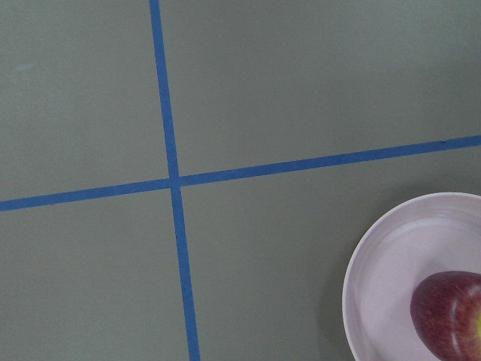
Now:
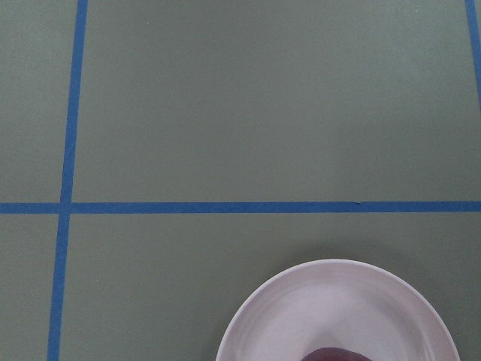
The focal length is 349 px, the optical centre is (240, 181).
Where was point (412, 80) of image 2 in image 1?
[478, 18]
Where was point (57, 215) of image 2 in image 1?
[169, 189]
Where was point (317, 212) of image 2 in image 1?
[406, 155]
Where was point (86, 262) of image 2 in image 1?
[203, 227]
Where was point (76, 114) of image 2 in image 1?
[168, 96]
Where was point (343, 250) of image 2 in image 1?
[435, 187]
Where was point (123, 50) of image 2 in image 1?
[200, 28]
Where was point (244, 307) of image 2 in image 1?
[360, 246]
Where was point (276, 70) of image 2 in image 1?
[348, 26]
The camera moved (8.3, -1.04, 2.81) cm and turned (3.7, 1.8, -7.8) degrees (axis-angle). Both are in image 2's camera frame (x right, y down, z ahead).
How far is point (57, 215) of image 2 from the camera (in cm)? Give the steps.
Match in image 1: (169, 189)
Lens distortion: small
With the camera's turn undone = (169, 189) rotated by (-3.7, -1.8, 7.8) degrees = (155, 201)
Disparity in x = 155 − 57 = 98 px
Pixels from centre = 155 − 240 = -85 px
Depth = (focal length × move right − pixels from centre × move ahead) ÷ disparity = (349 × 8.3 − (-85) × 2.81) ÷ 98 = (2896.7 − (-238.85)) ÷ 98 = 3135.55 ÷ 98 = 32.0 cm
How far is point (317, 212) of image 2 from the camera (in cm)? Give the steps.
Match in image 1: (406, 155)
Lens distortion: small
With the camera's turn undone = (406, 155) rotated by (-3.7, -1.8, 7.8) degrees = (393, 199)
Disparity in x = 393 − 317 = 76 px
Pixels from centre = 393 − 240 = 153 px
Depth = (focal length × move right − pixels from centre × move ahead) ÷ disparity = (349 × 8.3 − 153 × 2.81) ÷ 76 = (2896.7 − 429.93) ÷ 76 = 2466.77 ÷ 76 = 32.5 cm
